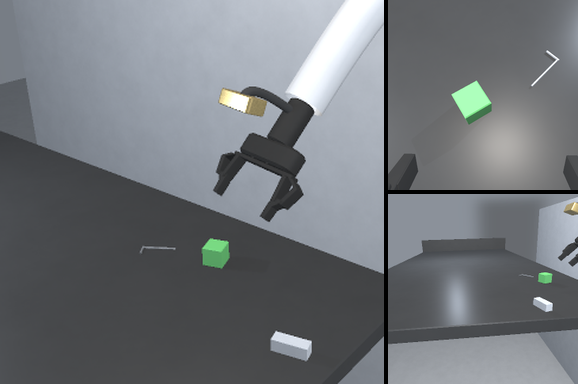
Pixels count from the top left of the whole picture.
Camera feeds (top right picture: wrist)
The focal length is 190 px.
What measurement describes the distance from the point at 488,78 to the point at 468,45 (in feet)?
0.184

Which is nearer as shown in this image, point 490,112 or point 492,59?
point 490,112

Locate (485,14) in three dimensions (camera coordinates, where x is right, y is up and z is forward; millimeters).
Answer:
(3, 117, 275)

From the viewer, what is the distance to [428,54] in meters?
0.255

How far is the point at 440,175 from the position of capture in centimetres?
20.0

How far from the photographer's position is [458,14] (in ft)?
0.910

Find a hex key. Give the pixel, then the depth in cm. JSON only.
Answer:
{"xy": [547, 69], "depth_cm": 23.6}

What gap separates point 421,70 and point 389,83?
0.042 metres

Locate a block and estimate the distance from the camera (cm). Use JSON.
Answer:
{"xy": [472, 102], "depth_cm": 19.5}

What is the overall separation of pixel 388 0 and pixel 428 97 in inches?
6.79

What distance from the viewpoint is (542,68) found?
0.785ft

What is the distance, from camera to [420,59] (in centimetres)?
25.2

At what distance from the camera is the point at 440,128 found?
8.59 inches

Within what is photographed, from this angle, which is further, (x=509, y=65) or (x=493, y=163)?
(x=509, y=65)

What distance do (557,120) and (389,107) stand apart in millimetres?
196

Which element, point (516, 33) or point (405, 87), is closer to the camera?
point (405, 87)

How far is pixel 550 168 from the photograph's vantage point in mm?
197

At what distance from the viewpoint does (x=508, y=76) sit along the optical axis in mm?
238

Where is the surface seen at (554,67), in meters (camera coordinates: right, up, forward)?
(0.092, 0.035, 0.239)
